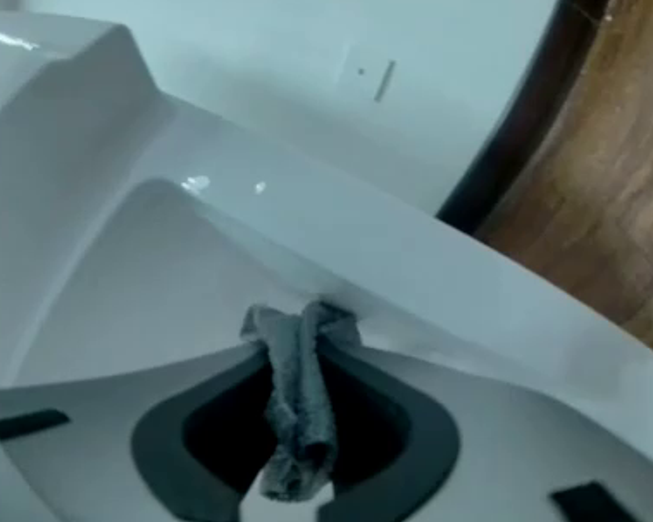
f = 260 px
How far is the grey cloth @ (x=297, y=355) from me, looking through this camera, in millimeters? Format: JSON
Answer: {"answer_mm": 102}
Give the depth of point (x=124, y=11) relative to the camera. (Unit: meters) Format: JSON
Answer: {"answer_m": 0.405}
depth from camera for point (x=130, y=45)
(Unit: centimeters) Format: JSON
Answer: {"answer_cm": 6.6}
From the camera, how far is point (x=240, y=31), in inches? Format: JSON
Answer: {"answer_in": 16.2}
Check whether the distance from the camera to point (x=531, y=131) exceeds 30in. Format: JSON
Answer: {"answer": false}
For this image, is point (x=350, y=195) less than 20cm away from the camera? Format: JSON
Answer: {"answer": true}
